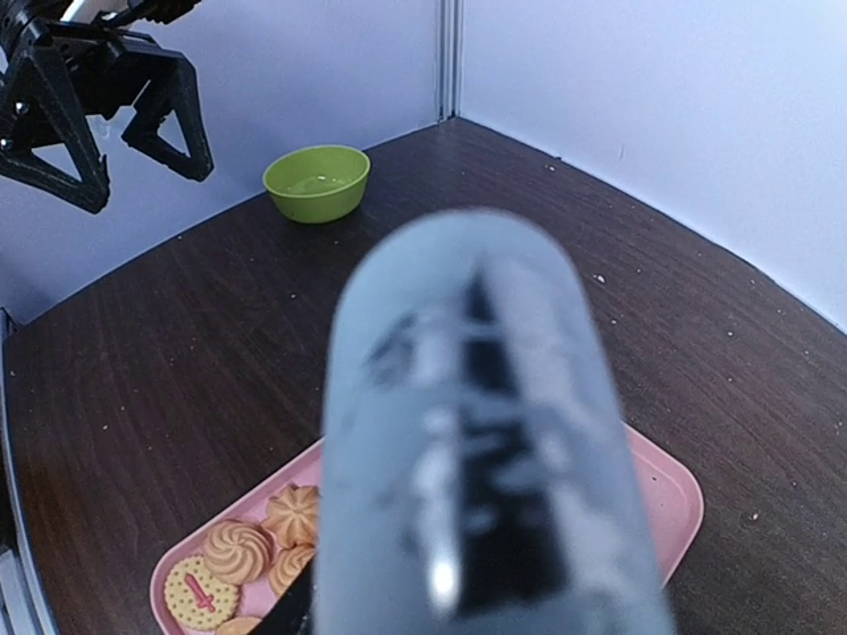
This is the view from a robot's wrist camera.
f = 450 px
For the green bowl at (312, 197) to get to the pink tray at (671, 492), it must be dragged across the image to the right.
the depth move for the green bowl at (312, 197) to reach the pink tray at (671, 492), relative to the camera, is closer
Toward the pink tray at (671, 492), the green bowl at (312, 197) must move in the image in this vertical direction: down.
